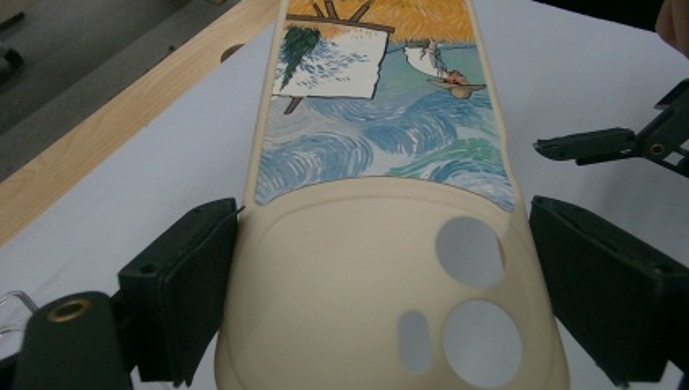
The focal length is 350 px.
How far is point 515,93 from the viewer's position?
1.183 feet

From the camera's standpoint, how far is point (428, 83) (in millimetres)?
103

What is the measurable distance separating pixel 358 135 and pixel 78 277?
0.312 meters

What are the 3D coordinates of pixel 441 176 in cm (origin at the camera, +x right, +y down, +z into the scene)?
(2.4, -0.5, 9.0)

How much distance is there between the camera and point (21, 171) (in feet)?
1.245

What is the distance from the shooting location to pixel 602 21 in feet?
1.307

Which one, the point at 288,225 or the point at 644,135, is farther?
the point at 644,135

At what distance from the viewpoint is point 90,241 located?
12.09 inches

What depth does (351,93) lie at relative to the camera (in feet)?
0.328

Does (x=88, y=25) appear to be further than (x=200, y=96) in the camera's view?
Yes

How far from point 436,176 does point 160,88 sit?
441mm

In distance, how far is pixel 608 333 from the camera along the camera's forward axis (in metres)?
0.067

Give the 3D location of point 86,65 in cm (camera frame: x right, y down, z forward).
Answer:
(-104.6, -52.1, 141.3)

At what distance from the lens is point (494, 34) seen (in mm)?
405

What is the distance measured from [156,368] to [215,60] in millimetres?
455

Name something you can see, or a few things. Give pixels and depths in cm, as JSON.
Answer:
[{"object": "case", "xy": [382, 244], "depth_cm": 8.1}]

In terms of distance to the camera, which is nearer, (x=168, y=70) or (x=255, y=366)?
(x=255, y=366)

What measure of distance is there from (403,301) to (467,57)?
0.264 feet
